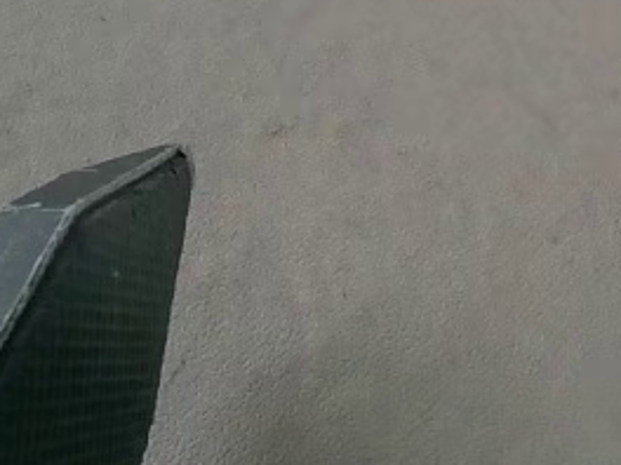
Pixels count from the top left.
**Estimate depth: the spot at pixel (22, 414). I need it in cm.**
6.8

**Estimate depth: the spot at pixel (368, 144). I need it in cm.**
13.6

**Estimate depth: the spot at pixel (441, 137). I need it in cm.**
13.8

